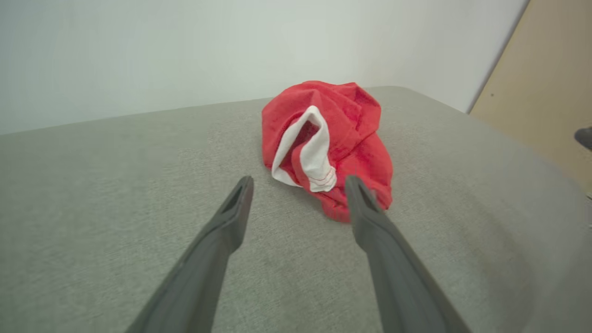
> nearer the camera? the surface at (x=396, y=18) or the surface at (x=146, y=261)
The surface at (x=146, y=261)
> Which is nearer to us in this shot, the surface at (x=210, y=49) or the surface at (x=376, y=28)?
The surface at (x=210, y=49)
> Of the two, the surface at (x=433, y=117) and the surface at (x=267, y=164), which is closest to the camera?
The surface at (x=267, y=164)
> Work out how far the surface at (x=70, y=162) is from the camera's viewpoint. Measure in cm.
Approx. 25.5 cm
